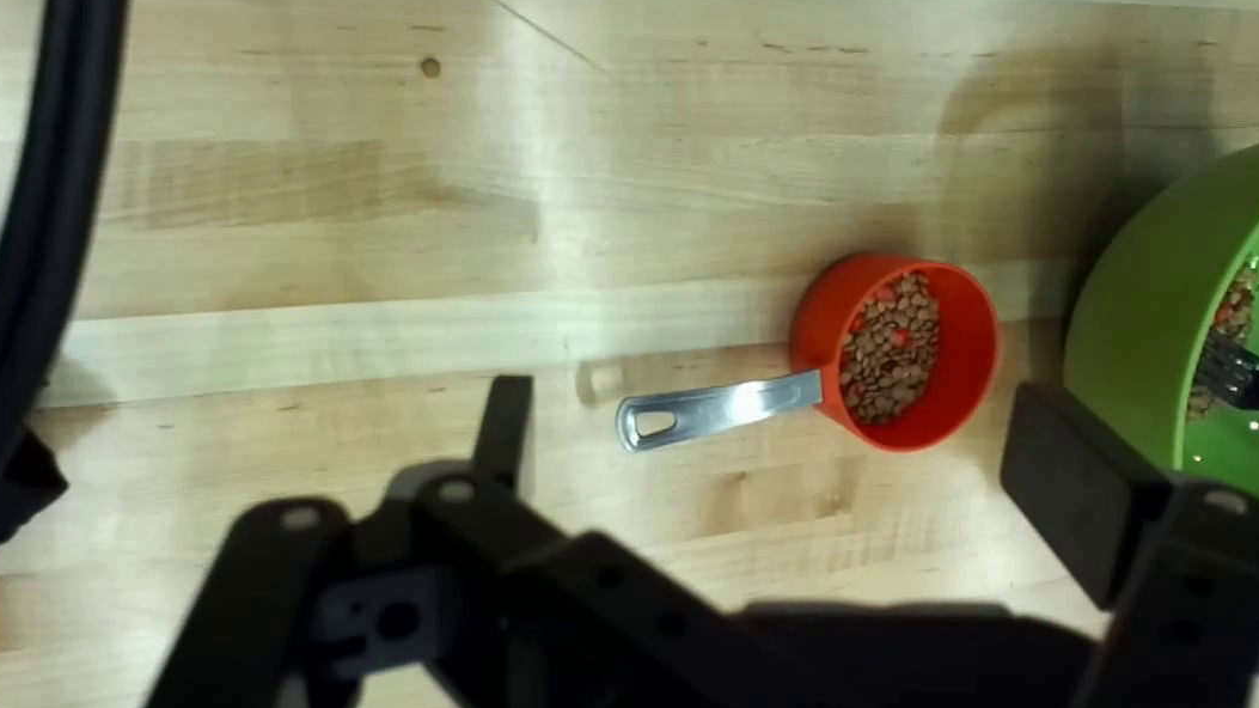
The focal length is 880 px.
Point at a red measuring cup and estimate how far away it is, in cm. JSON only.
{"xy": [713, 408], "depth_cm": 30.4}
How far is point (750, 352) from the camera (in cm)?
34.0
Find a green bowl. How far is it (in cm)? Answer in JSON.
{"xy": [1132, 318], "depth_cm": 32.1}
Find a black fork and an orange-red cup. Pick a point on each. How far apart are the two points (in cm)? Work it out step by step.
Black fork: at (1233, 372), depth ≈ 39.3 cm
Orange-red cup: at (861, 274), depth ≈ 32.2 cm
Difference in the image plane ≈ 19.1 cm
Depth difference = 39.3 - 32.2 = 7.1 cm
Straight-line distance = √(difference in the image plane² + depth difference²) = √(19.1² + 7.1²) = 20.4 cm
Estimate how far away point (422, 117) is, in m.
0.283
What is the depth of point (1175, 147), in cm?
39.0
